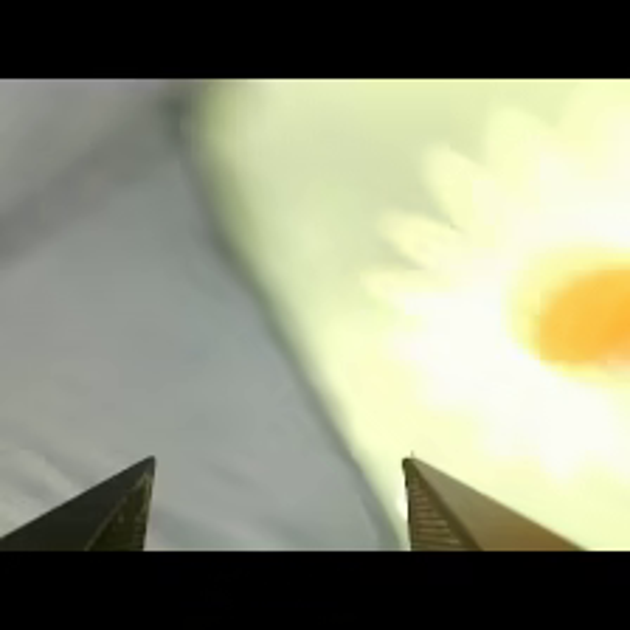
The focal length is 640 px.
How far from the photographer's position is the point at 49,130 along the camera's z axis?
0.835 ft

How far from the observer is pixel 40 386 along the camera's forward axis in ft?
1.128

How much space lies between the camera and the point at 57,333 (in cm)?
31.6

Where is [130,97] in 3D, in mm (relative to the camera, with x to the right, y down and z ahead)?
(-51, -90, 230)

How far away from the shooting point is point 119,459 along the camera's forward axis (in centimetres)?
34.5

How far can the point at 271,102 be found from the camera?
0.690ft

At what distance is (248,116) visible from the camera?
216 millimetres

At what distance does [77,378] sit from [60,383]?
1.4 centimetres

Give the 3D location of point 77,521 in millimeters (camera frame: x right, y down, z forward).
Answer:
(-44, 39, 145)

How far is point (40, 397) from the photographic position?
13.69 inches

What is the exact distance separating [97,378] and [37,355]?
0.121ft

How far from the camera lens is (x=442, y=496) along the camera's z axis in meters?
0.163

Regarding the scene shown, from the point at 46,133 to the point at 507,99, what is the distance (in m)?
0.173

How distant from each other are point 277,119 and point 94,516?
0.451ft

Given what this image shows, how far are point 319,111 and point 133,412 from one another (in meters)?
0.179

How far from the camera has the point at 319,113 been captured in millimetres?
205

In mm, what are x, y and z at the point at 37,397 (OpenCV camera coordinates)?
(-127, 26, 349)
